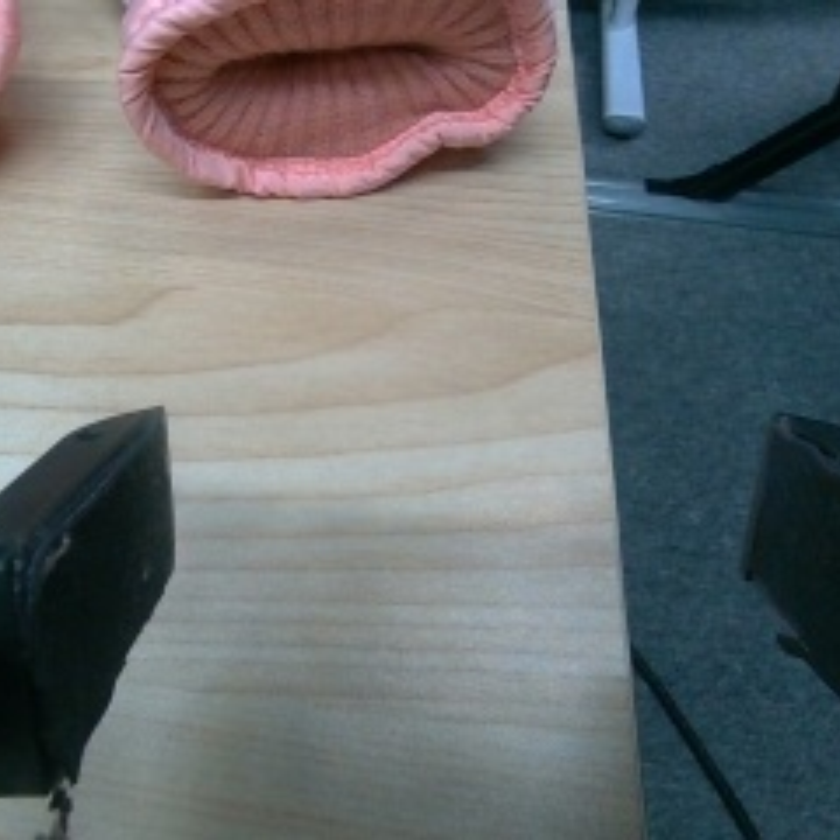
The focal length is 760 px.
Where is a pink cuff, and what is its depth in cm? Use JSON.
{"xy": [295, 96], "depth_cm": 17.5}
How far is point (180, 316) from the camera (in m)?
0.162
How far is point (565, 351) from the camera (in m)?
0.157
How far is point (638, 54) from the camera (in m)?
1.452
